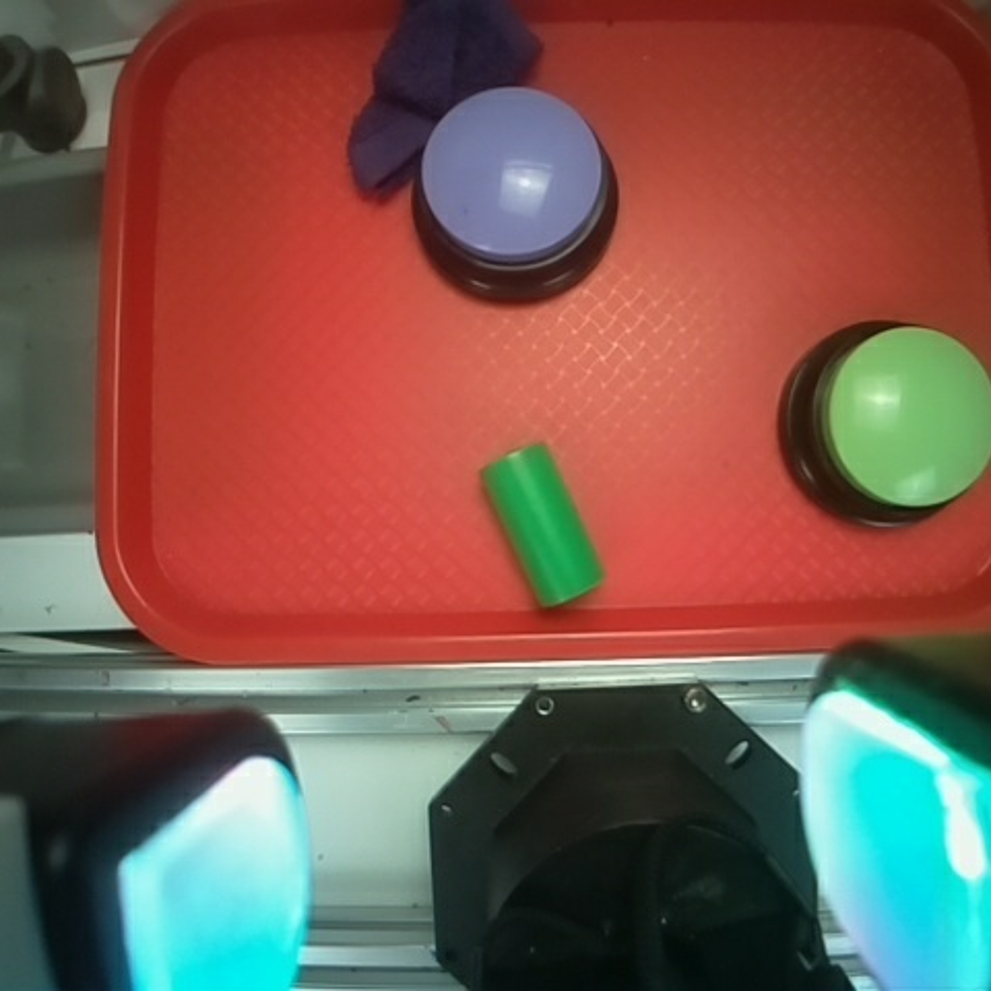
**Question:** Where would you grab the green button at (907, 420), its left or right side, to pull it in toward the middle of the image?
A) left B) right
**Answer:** A

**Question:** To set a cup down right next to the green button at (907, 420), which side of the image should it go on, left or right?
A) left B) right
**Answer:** B

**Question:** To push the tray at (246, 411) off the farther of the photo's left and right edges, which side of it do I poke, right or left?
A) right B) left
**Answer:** B

